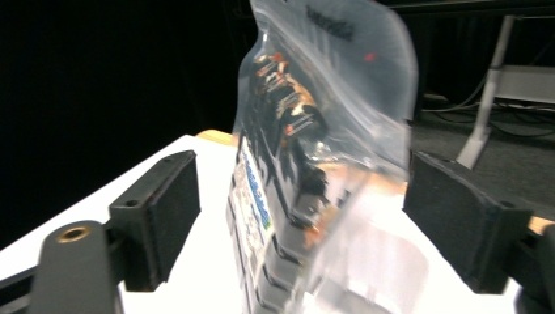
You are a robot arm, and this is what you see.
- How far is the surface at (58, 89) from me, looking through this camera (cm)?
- About 97cm from the camera.
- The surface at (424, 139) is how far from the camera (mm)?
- That's 1564mm.
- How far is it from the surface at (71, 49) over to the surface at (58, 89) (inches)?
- 6in or so.
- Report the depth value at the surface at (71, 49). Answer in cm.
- It's roughly 98cm from the lens.
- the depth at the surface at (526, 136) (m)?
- 1.47m.
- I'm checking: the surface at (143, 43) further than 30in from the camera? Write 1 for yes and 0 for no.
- 1
